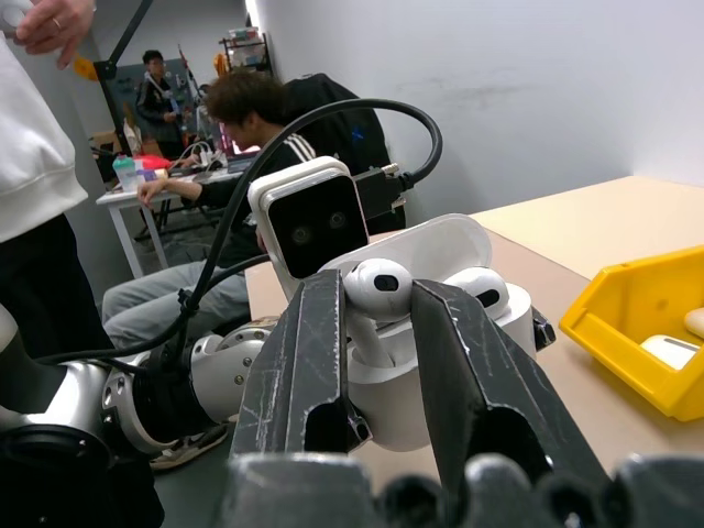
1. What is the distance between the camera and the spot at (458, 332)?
0.071 meters
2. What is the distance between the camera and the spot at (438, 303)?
0.081 meters
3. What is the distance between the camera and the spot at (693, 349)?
0.309 meters
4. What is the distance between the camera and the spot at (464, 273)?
0.146 meters
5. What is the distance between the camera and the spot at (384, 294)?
0.098 meters
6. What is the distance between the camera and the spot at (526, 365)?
0.066 meters
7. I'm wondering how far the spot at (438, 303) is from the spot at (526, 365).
0.020 meters
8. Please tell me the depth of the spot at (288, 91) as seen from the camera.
1.140 meters
